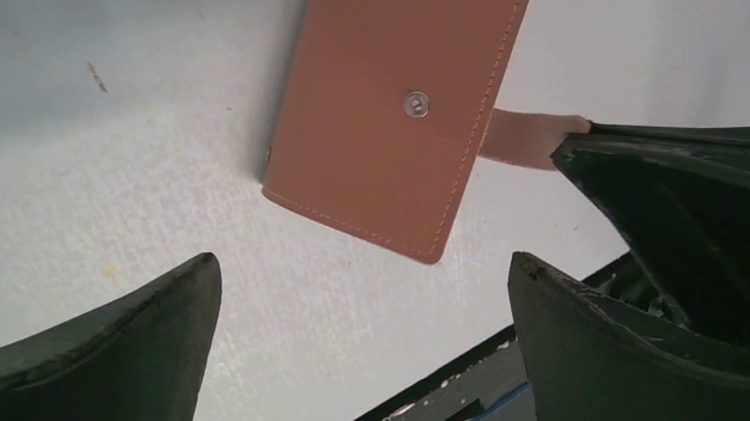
Quick sanity check: is the card holder at (416, 5) closer than 5 centimeters to the end effector tips?

nope

